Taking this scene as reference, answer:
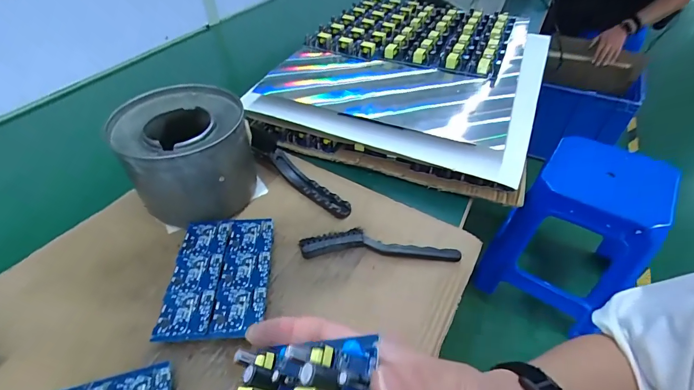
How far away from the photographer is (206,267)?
354 millimetres

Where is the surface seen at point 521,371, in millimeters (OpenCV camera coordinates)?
(112, 113, 223)

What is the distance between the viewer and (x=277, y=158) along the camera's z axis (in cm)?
47.0

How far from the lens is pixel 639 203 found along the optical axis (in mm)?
1020

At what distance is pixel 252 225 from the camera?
0.39m

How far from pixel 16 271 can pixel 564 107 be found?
1.72 meters

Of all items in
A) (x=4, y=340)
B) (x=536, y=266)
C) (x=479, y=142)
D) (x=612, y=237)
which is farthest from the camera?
(x=536, y=266)

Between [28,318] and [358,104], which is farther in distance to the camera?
[358,104]

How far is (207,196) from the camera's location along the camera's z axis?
376 millimetres

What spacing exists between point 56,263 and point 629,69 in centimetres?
194.9

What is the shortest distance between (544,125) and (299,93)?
1.34 m

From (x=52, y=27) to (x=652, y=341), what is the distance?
109.0cm

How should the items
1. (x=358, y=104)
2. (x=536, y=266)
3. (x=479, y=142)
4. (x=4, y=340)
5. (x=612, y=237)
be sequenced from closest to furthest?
(x=4, y=340) → (x=479, y=142) → (x=358, y=104) → (x=612, y=237) → (x=536, y=266)

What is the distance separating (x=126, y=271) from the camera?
375 mm

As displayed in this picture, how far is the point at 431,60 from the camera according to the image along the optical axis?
564mm

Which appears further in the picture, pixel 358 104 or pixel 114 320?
pixel 358 104

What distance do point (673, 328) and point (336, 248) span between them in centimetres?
28.0

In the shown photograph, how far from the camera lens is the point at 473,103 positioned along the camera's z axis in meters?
0.48

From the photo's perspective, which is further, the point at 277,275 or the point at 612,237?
the point at 612,237

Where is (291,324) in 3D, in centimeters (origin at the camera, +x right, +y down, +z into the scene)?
(-3.3, 7.8, 21.0)

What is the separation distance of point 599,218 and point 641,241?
4.07 inches

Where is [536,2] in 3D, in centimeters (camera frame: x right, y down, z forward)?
(57.7, -58.7, 106.3)

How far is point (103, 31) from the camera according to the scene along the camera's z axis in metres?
0.79
